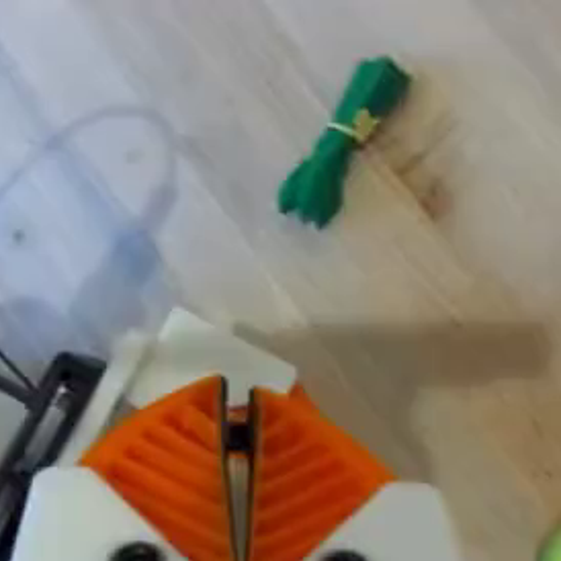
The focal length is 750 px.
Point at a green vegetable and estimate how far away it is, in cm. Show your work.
Location: (344, 142)
Opposite edges: (297, 217), (394, 62)
Span in the image = √((394 − 297)² + (217 − 62)²) = 183 px
True span ≈ 9.7 cm
Distance = focal length × true span ÷ span in the image = 750 × 9.7 ÷ 183 = 39.8 cm
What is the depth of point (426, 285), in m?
0.430
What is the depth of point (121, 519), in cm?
14.8
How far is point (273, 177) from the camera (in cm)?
43.9
